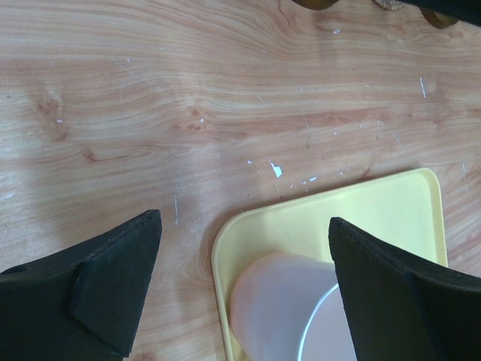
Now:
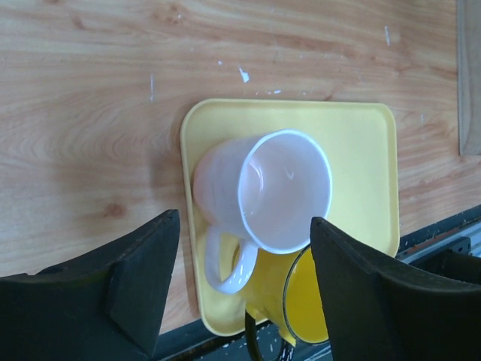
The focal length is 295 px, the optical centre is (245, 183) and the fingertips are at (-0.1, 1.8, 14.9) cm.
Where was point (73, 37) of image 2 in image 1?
[84, 174]
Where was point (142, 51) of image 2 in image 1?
[163, 170]
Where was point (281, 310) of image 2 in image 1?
out of view
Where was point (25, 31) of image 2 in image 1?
[30, 180]
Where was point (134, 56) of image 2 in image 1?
[155, 178]
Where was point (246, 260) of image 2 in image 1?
out of view
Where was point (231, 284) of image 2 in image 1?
out of view
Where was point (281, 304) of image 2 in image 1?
out of view
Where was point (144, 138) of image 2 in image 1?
[171, 269]
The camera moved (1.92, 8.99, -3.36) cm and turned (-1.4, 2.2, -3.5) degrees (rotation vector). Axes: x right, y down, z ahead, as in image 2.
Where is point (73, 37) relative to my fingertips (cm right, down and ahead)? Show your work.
In image 1: (84, 174)
Lens distortion: small
Without the rotation = (84, 174) rotated by (1.4, -2.2, 3.5) degrees = (70, 156)
Disparity in y = 156 - 37 = 119 px
Pixels from centre = 156 - 183 = -27 px
Depth = (focal length * move down - pixels from centre * move ahead) / disparity = (295 * 8.99 - (-27) * (-3.36)) / 119 = (2652.05 - 90.72) / 119 = 2561.33 / 119 = 21.5 cm
Right of the camera ≈ -12.8 cm
Down from the camera ≈ -10.8 cm
From the fingertips = (right, down, depth) - fingertips = (-12.8, -10.8, 21.5) - (-0.1, 1.8, 14.9) = (-12.7, -12.6, 6.6) cm
Is that point where the fingertips would close? no
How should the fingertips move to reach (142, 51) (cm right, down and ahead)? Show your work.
In image 1: (163, 170)
Lens distortion: small
Without the rotation = (163, 170) rotated by (1.4, -2.2, 3.5) degrees = (152, 157)
Disparity in y = 157 - 51 = 106 px
Pixels from centre = 157 - 183 = -26 px
Depth = (focal length * move down - pixels from centre * move ahead) / disparity = (295 * 8.99 - (-26) * (-3.36)) / 106 = (2652.05 - 87.36) / 106 = 2564.69 / 106 = 24.2 cm
Right of the camera = (x - centre x) * depth / focal length = (142 - 245) * 24.2 / 295 = -8.4 cm
Down from the camera = (y - centre y) * depth / focal length = (51 - 183) * 24.2 / 295 = -10.8 cm
From the fingertips = (right, down, depth) - fingertips = (-8.4, -10.8, 24.2) - (-0.1, 1.8, 14.9) = (-8.3, -12.6, 9.3) cm
Is that point where the fingertips would close? no
